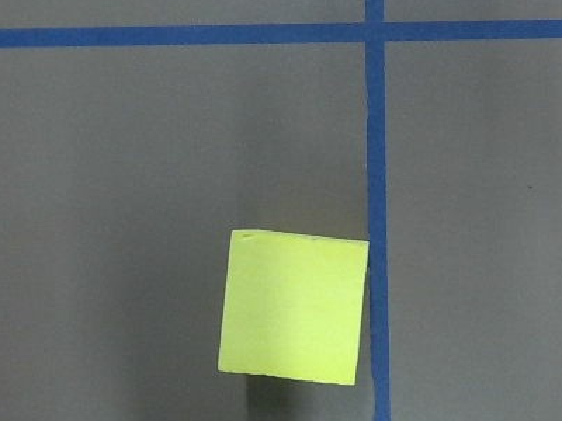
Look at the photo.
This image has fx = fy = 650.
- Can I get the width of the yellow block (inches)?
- 2.3 in
